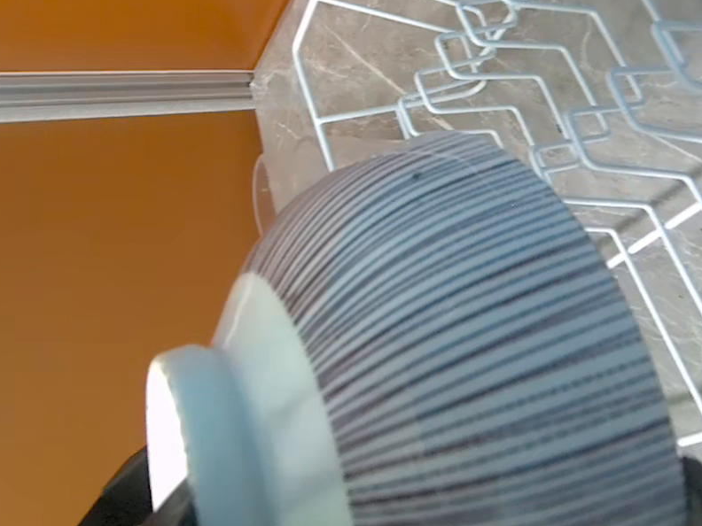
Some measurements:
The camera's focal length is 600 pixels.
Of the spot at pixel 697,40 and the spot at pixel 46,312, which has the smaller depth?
The spot at pixel 697,40
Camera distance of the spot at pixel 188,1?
Around 699 mm
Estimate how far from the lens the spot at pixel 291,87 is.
Around 719 mm
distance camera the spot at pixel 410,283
Around 92 mm
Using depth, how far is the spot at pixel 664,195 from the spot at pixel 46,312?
Around 703 mm
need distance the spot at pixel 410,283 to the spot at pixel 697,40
Around 238 mm
